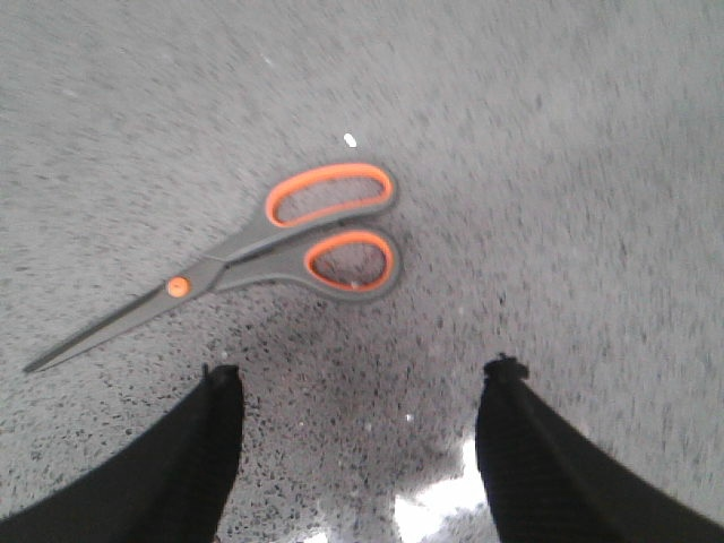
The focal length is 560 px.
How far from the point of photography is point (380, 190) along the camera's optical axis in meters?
0.300

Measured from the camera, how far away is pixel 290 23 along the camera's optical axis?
0.329 m

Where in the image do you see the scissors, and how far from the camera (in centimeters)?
(266, 252), 28.2 centimeters

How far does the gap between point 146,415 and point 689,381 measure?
26.1 centimetres

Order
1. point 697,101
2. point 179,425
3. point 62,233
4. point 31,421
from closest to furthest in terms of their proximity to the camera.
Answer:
point 179,425
point 31,421
point 62,233
point 697,101

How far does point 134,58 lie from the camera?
32.2cm

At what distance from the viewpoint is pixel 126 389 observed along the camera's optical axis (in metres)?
0.271

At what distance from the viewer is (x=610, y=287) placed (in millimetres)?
285

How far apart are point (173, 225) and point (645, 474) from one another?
0.260 m

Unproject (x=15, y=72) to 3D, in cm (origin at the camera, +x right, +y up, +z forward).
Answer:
(-19.7, 10.0, 31.9)

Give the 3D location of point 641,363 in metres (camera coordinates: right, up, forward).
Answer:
(0.136, -0.056, 0.274)

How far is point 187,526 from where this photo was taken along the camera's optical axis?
82 mm

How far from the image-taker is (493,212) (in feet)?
0.972

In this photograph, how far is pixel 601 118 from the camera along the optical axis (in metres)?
0.311

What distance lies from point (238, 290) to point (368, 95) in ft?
0.428

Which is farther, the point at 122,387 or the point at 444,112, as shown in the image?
the point at 444,112

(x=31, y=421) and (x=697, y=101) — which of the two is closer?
(x=31, y=421)

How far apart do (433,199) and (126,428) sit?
0.190 meters
